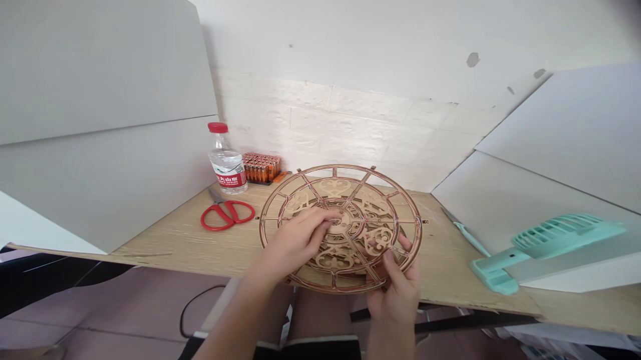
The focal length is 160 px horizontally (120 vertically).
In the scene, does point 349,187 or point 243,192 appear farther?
point 243,192

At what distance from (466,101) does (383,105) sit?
19.6 cm

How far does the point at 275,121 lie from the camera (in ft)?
1.47

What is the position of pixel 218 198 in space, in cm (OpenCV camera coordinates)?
(-26.5, 6.2, 39.4)

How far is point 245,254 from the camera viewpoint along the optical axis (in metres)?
0.28

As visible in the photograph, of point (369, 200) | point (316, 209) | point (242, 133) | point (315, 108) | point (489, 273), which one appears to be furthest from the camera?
point (242, 133)

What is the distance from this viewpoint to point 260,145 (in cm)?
50.5

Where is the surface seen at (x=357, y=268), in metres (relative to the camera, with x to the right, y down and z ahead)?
(0.050, 0.177, 0.238)

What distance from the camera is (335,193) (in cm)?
27.9

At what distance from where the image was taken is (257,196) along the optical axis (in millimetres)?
425

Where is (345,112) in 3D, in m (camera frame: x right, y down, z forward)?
(0.056, -0.237, 0.417)

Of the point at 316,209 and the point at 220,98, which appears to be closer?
the point at 316,209

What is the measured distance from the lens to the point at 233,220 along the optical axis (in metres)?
0.34

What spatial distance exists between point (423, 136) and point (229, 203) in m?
0.57

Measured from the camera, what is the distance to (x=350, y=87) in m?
0.38

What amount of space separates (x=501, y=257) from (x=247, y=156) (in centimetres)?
65.5

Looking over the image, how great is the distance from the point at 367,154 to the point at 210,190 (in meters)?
0.47

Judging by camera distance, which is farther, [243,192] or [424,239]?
[243,192]

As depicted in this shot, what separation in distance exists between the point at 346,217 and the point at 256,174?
0.32 m

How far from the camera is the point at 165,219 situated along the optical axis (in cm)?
32.7

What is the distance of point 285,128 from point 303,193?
0.968ft

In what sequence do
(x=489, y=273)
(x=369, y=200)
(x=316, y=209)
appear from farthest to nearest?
(x=489, y=273) → (x=369, y=200) → (x=316, y=209)

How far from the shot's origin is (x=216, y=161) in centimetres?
34.9
